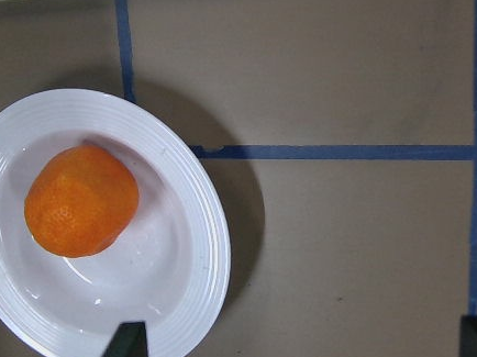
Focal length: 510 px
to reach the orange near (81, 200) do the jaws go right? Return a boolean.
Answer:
false
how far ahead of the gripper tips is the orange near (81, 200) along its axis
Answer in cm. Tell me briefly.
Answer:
17.3 centimeters along the approach axis.
